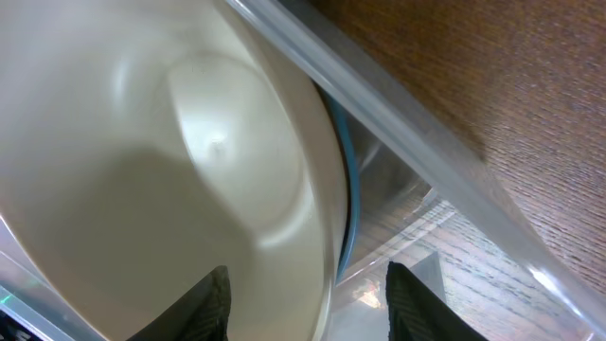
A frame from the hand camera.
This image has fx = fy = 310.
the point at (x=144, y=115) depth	18.4 cm.
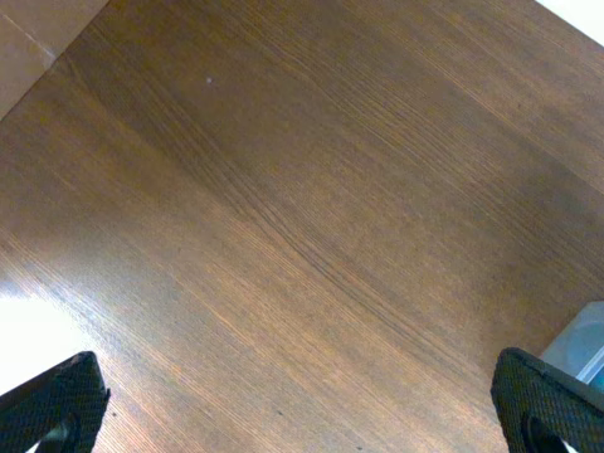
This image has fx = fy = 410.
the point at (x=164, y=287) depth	45.6 cm.
